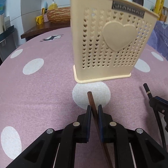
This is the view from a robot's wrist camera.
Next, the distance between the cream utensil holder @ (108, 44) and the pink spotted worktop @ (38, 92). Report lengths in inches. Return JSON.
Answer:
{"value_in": 6.2}
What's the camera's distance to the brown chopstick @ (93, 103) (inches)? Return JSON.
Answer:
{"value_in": 5.2}
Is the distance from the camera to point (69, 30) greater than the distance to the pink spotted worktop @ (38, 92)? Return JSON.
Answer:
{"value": true}
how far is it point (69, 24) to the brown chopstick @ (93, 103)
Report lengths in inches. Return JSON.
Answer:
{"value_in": 24.0}
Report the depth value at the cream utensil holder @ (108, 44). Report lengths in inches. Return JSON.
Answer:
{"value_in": 4.4}
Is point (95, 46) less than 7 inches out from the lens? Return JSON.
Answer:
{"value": true}
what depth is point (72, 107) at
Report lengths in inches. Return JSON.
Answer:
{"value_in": 5.5}
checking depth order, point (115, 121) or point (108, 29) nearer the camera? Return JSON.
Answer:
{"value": "point (108, 29)"}
